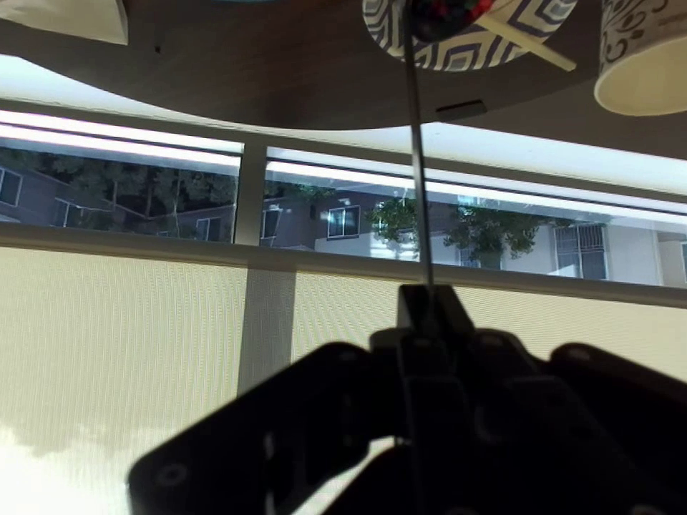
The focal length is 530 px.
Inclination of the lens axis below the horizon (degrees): 14 degrees
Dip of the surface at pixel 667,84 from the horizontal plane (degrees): 14 degrees
